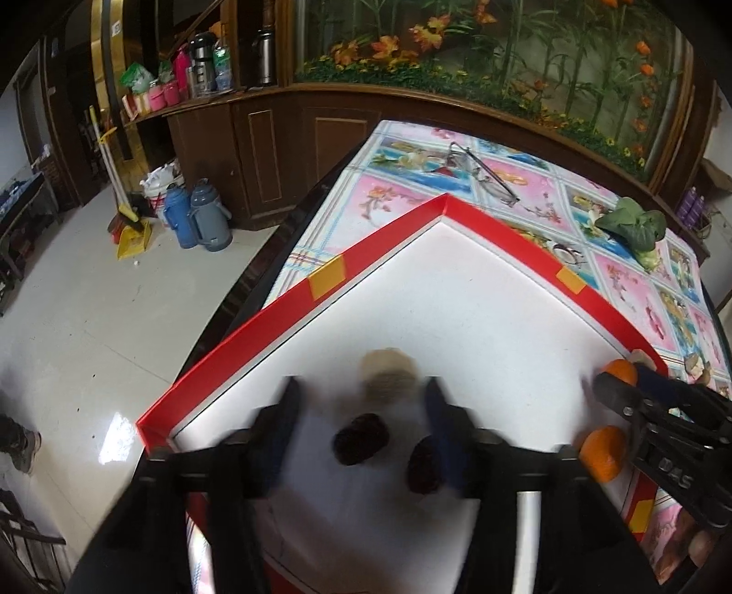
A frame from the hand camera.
I need the actual distance from the spot at pixel [267, 319] to the spot at pixel [426, 507], not the on-screen one. (in meters) Return JSON. Answer: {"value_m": 0.110}
Which is the closer of the two, the spot at pixel [446, 417] or the spot at pixel [495, 145]? Return JSON. Answer: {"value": "spot at pixel [446, 417]"}
please estimate depth for the spot at pixel [267, 319]
(in meters) Return JSON. Answer: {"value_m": 0.123}
